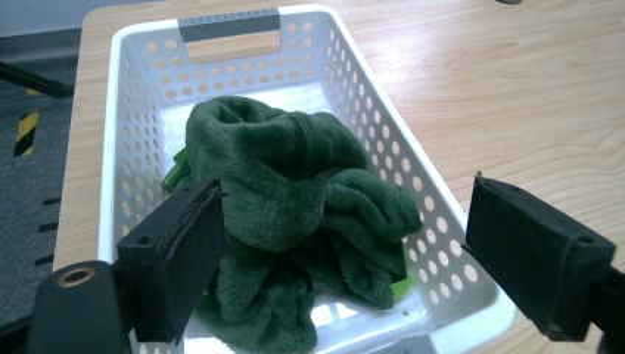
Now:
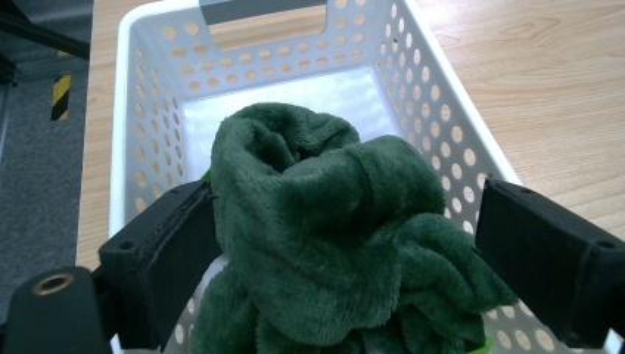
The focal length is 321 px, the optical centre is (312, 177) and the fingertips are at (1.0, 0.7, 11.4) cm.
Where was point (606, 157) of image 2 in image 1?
[503, 147]
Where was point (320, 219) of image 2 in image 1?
[265, 152]
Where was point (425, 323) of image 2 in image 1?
[357, 258]
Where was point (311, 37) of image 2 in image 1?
[269, 56]
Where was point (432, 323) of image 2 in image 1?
[361, 256]
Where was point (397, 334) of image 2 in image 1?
[336, 271]
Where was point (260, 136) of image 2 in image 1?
[224, 114]
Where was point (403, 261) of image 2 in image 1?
[329, 189]
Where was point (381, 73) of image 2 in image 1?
[327, 86]
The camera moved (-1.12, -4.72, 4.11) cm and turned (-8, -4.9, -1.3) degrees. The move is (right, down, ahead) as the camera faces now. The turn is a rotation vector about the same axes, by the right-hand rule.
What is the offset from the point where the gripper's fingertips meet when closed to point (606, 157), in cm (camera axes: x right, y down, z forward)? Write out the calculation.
Same point in image 1: (503, 147)
Lens distortion: small
Corrected for the turn = (503, 147) rotated by (8, 4.9, 1.3) degrees = (549, 103)
Shift in x = 549 - 606 = -57 px
Pixels from centre = 549 - 312 = 237 px
Depth = (focal length × move right - pixels from centre × move ahead) / shift = (321 × (-1.12) - 237 × 4.11) / (-57) = (-359.52 - 974.07) / (-57) = -1333.59 / (-57) = 23.4 cm
Right of the camera ≈ 21.7 cm
Down from the camera ≈ -1.5 cm
Offset = (right, down, depth) - fingertips = (21.7, -1.5, 23.4) - (1.0, 0.7, 11.4) = (20.7, -2.2, 12.0) cm
Would the fingertips close on that exact spot? no
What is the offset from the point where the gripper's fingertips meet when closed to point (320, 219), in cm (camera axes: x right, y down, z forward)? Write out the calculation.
Same point in image 1: (265, 152)
Lens distortion: small
Corrected for the turn = (265, 152) rotated by (8, 4.9, 1.3) degrees = (293, 106)
Shift in y = 106 - 219 = -113 px
Pixels from centre = 106 - 177 = -71 px
Depth = (focal length × move down - pixels from centre × move ahead) / shift = (321 × (-4.72) - (-71) × 4.11) / (-113) = (-1515.12 - (-291.81)) / (-113) = -1223.31 / (-113) = 10.8 cm
Right of the camera = (x - centre x) × depth / focal length = (320 - 312) × 10.8 / 321 = 0.3 cm
Down from the camera = (y - centre y) × depth / focal length = (219 - 177) × 10.8 / 321 = 1.4 cm
Offset = (right, down, depth) - fingertips = (0.3, 1.4, 10.8) - (1.0, 0.7, 11.4) = (-0.7, 0.7, -0.6) cm
Would the fingertips close on that exact spot? yes
